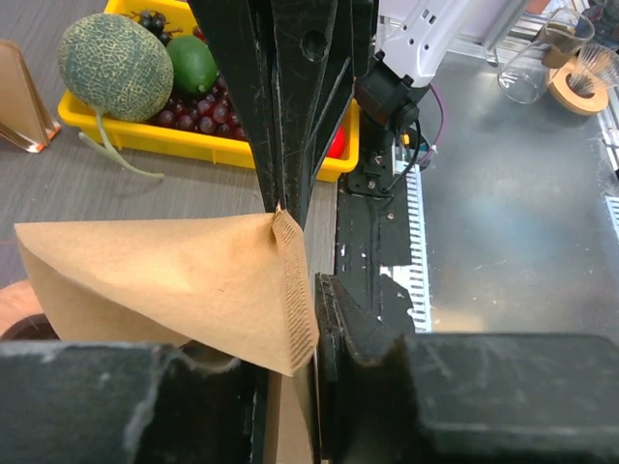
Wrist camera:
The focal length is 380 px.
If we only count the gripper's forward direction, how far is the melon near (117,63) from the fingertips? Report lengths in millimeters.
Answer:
About 312 millimeters
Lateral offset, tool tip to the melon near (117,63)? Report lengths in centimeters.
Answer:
Left: 19.7 centimeters
